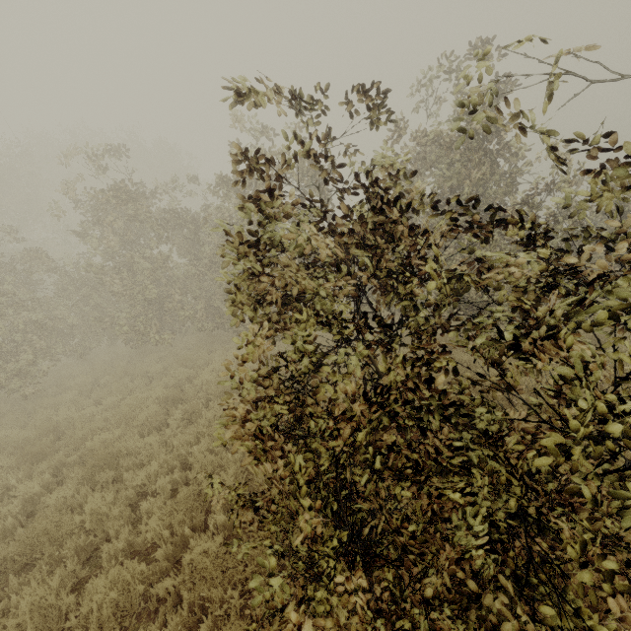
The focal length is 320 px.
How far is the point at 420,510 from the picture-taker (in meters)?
1.69

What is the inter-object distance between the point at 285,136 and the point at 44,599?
595 centimetres

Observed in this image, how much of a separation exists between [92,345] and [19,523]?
8290 millimetres

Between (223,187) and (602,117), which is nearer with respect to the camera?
(223,187)

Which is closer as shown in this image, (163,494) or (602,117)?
(163,494)

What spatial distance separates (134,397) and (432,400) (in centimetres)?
882

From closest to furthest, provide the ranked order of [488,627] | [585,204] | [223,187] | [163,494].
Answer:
[488,627]
[585,204]
[163,494]
[223,187]

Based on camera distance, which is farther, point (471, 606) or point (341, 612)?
point (471, 606)

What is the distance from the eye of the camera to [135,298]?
11.0 m

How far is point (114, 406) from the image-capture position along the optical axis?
898 centimetres

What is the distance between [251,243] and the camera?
2.00m

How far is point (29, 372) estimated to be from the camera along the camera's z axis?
9.69 m

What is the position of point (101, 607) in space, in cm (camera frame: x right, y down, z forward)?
(-253, 344, 372)

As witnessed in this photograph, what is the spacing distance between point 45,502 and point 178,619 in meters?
4.03

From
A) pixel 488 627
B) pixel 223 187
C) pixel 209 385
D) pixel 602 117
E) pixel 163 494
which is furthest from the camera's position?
pixel 602 117

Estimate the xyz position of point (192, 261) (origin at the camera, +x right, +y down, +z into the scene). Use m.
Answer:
(-4.56, -2.00, 11.72)

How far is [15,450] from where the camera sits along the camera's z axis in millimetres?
7305

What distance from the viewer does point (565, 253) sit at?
2264mm

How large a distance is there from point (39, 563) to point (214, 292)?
969cm

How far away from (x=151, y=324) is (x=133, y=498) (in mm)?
7542

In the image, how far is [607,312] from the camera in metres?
1.18

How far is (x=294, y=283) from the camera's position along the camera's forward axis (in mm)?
1965

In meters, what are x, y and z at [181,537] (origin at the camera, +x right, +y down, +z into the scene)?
(-1.89, 3.14, 4.45)
